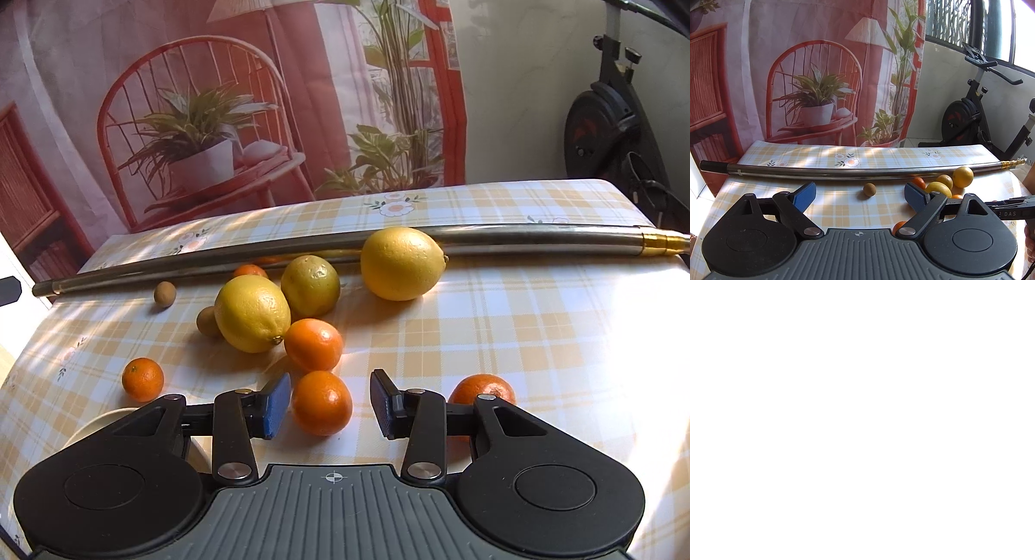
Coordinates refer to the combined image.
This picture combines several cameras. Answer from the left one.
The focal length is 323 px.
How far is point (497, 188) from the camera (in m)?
0.34
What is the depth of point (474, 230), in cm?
24.7
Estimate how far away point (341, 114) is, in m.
0.66
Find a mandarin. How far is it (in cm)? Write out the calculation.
Pixel: (322, 403)
Edge pixels: (294, 416), (348, 390)
Span in pixels = √((348 − 294)² + (416 − 390)²) = 60 px
Real span ≈ 3.5 cm
Distance from the camera = focal length × real span / span in pixels = 323 × 3.5 / 60 = 18.8 cm
